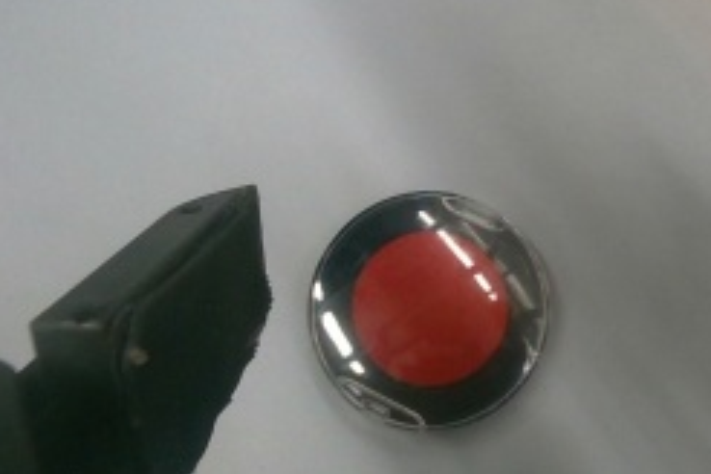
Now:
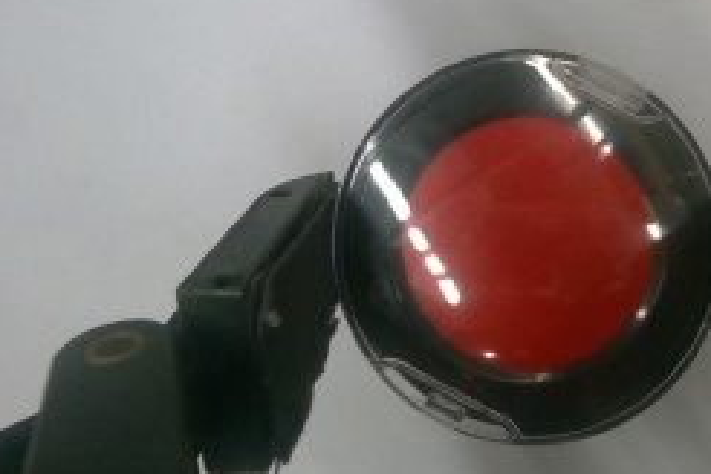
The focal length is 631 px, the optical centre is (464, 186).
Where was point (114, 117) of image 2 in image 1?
[97, 153]
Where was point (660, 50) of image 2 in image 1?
[623, 68]
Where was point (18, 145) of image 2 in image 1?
[1, 185]
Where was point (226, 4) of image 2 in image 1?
[207, 45]
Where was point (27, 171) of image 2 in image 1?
[9, 209]
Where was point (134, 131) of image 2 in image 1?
[116, 166]
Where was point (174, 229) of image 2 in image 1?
hidden
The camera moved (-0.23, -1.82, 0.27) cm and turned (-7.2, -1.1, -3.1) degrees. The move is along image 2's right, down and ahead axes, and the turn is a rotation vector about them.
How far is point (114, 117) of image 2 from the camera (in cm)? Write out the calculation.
In image 1: (97, 153)
Lens distortion: small
With the camera's turn undone = (97, 153) rotated by (7.2, 1.1, 3.1) degrees = (112, 54)
Parallax in y = 54 - 117 = -63 px
Pixels from centre = 54 - 186 = -132 px
Depth = (focal length * move down - pixels from centre * move ahead) / parallax = (631 * (-1.82) - (-132) * 0.27) / (-63) = (-1148.42 - (-35.64)) / (-63) = -1112.78 / (-63) = 17.7 cm
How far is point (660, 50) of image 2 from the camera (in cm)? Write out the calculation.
In image 1: (623, 68)
Lens distortion: small
With the camera's turn undone = (623, 68) rotated by (7.2, 1.1, 3.1) degrees = (650, -8)
Parallax in y = -8 - 50 = -58 px
Pixels from centre = -8 - 186 = -194 px
Depth = (focal length * move down - pixels from centre * move ahead) / parallax = (631 * (-1.82) - (-194) * 0.27) / (-58) = (-1148.42 - (-52.38)) / (-58) = -1096.04 / (-58) = 18.9 cm
